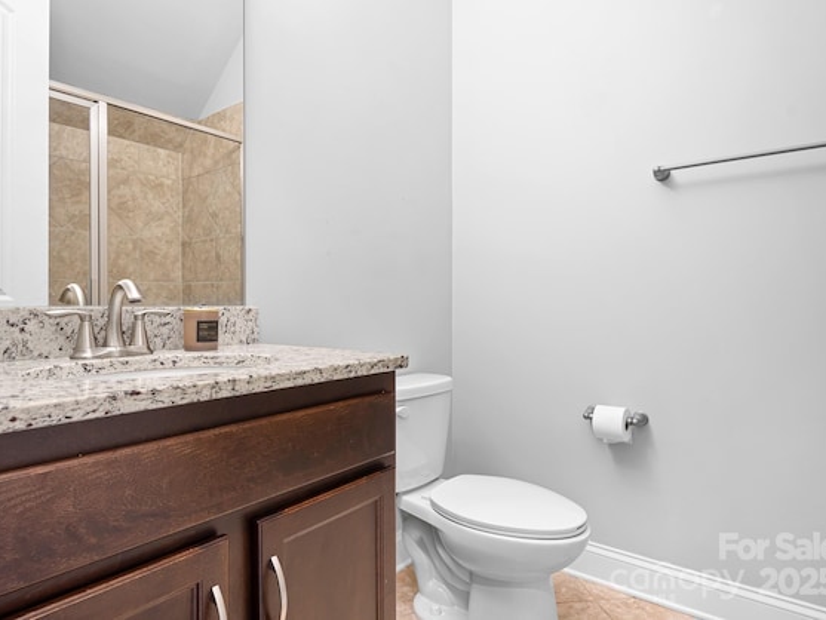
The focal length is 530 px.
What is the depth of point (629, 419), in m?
1.758
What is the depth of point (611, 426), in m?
1.744
